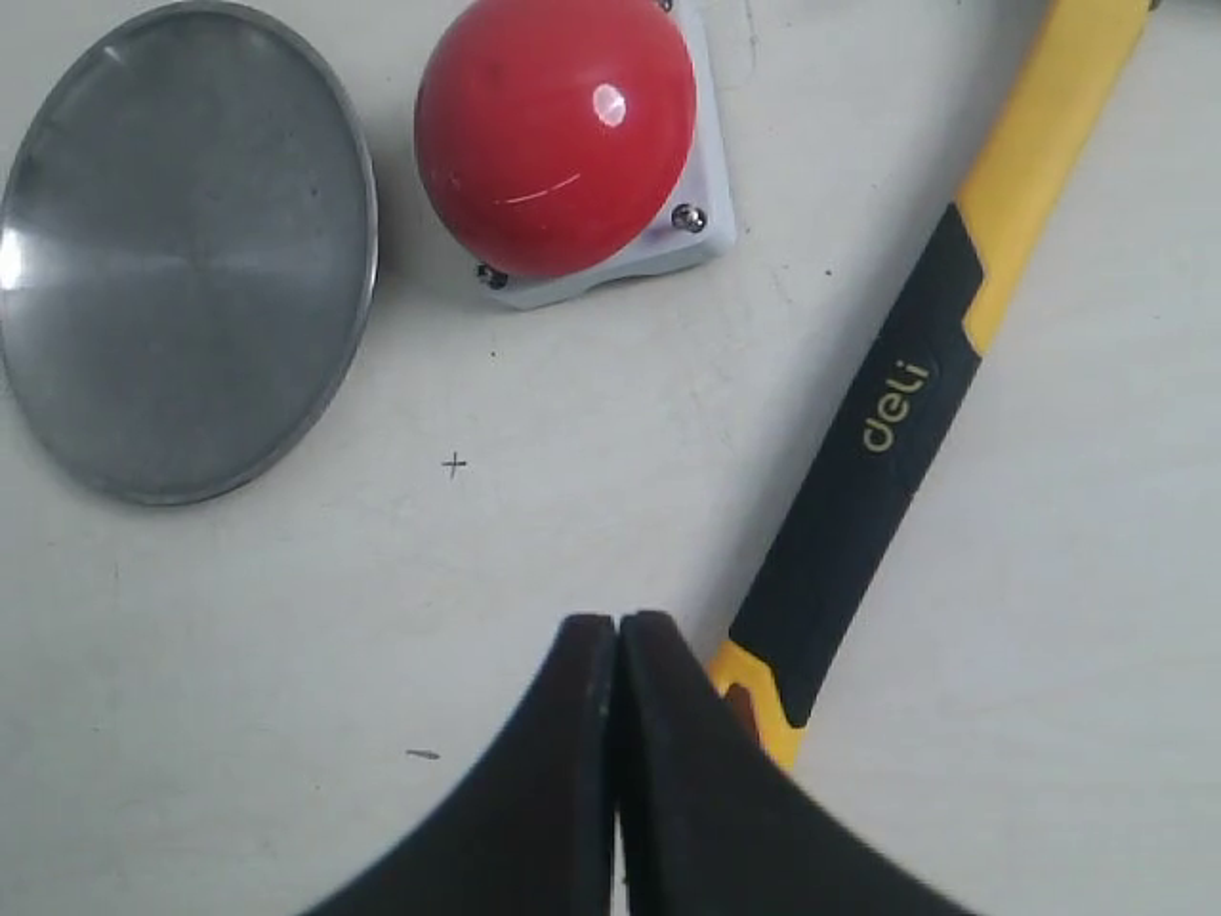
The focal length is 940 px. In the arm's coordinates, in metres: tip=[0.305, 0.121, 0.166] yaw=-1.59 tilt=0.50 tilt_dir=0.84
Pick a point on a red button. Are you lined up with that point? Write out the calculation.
Red button: at (558, 104)
Going straight down, the gripper lands at: (820, 526)
Offset right in the picture ≈ -0.067 m
Offset up in the picture ≈ 0.115 m
Picture right, in the arm's axes = (cos(yaw), sin(yaw)) = (cos(-1.59), sin(-1.59)) = (-0.019, -1.000)
Picture up, in the arm's axes = (-sin(yaw), cos(yaw)) = (1.000, -0.019)
Move = offset right × picture right + offset up × picture up = -0.067 × (-0.019, -1.000) + 0.115 × (1.000, -0.019) = (0.116, 0.065) m
New position = tip + move = (0.305, 0.121) + (0.116, 0.065) = (0.421, 0.186) m
Length of the move = √(0.116² + 0.065²) = 0.133 m
Lined up (within 0.02 m)? 0.133 ≥ 0.02, so no
